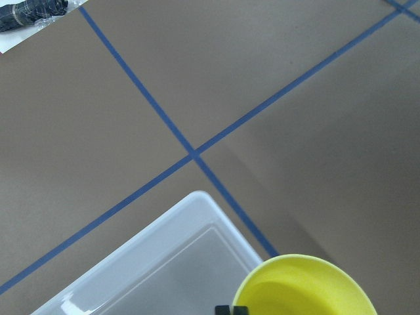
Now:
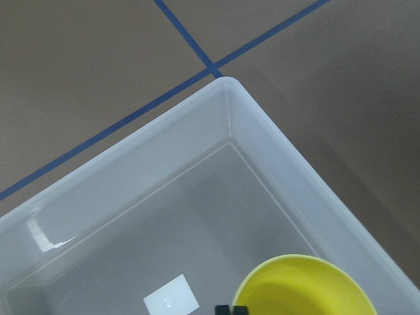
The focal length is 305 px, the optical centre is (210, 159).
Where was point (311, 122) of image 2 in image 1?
[283, 205]
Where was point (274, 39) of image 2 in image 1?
[248, 123]
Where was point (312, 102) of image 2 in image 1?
[284, 184]
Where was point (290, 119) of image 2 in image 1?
[265, 203]
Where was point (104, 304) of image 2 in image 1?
out of view
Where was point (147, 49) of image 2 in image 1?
[135, 137]
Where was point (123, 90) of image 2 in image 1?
[116, 178]
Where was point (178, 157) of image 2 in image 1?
[164, 247]
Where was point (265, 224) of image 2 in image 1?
hidden
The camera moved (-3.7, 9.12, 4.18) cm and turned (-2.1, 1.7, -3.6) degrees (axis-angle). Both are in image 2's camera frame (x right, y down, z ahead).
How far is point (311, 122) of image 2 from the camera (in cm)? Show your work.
In image 1: (283, 205)
Lens distortion: small
Without the rotation = (283, 205) rotated by (2.1, -1.7, 3.6) degrees = (271, 198)
Parallax in y = 198 − 122 = 76 px
Pixels from centre = 198 − 159 = 39 px
Depth = (focal length × move down − pixels from centre × move ahead) ÷ parallax = (305 × 9.12 − 39 × 4.18) ÷ 76 = (2781.6 − 163.02) ÷ 76 = 2618.58 ÷ 76 = 34.5 cm
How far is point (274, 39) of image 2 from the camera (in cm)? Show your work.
In image 1: (248, 123)
Lens distortion: small
Without the rotation = (248, 123) rotated by (2.1, -1.7, 3.6) degrees = (242, 114)
Parallax in y = 114 − 39 = 75 px
Pixels from centre = 114 − 159 = -45 px
Depth = (focal length × move down − pixels from centre × move ahead) ÷ parallax = (305 × 9.12 − (-45) × 4.18) ÷ 75 = (2781.6 − (-188.1)) ÷ 75 = 2969.7 ÷ 75 = 39.6 cm
